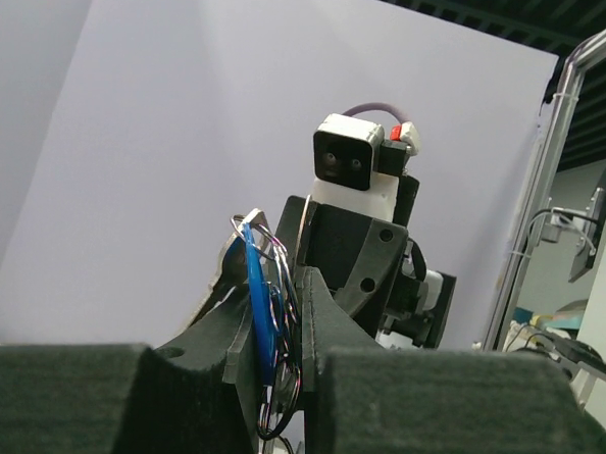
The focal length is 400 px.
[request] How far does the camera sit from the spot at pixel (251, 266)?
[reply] 10.8 centimetres
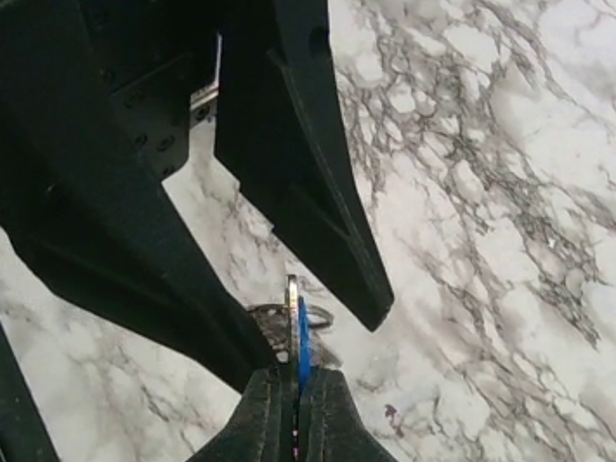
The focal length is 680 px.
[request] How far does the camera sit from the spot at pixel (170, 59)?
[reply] 18.0 centimetres
